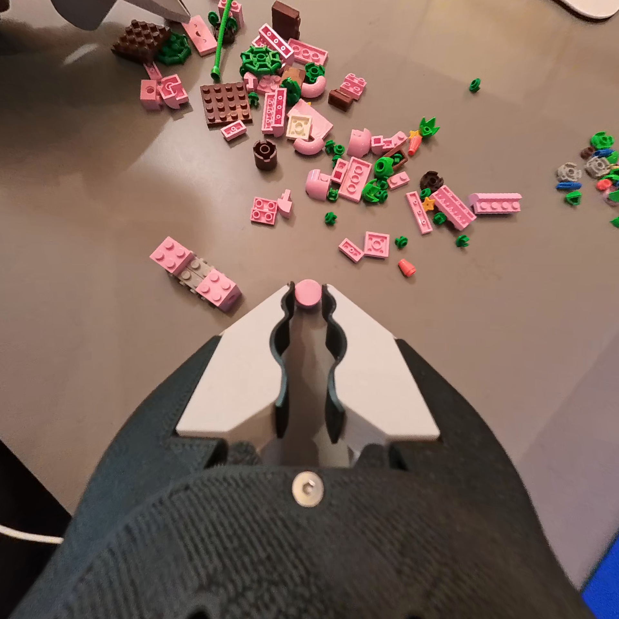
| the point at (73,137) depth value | 17.5 centimetres |
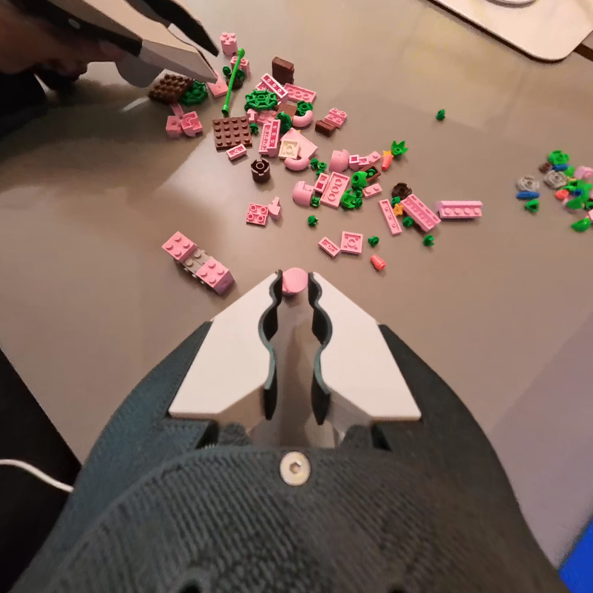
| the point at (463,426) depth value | 6.1 centimetres |
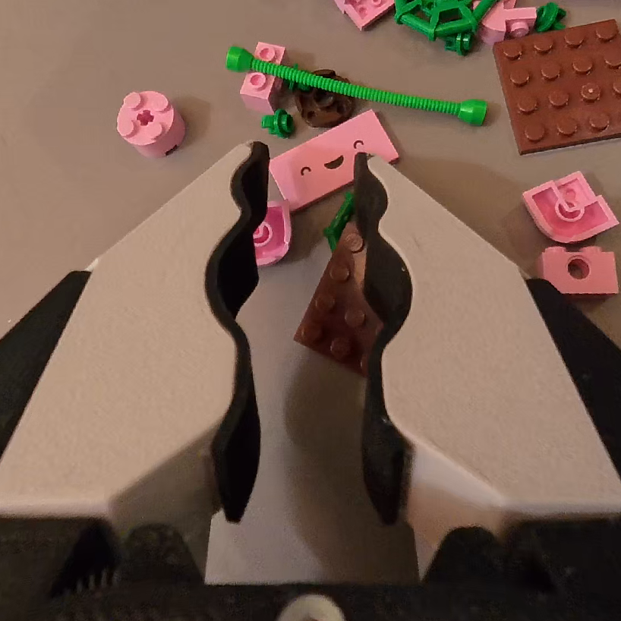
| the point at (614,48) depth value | 14.7 centimetres |
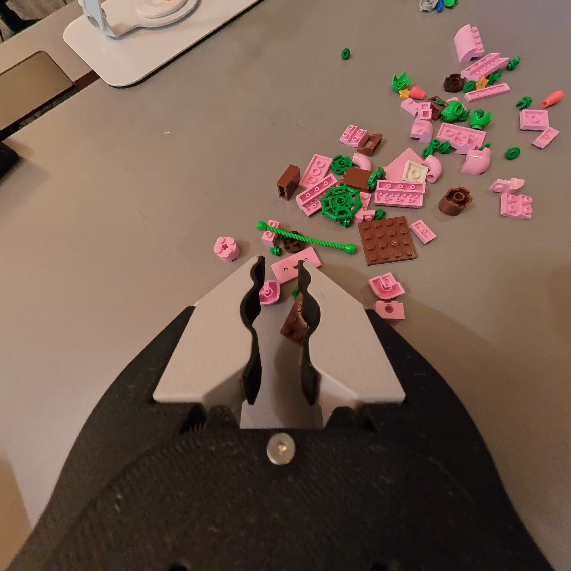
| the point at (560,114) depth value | 18.2 centimetres |
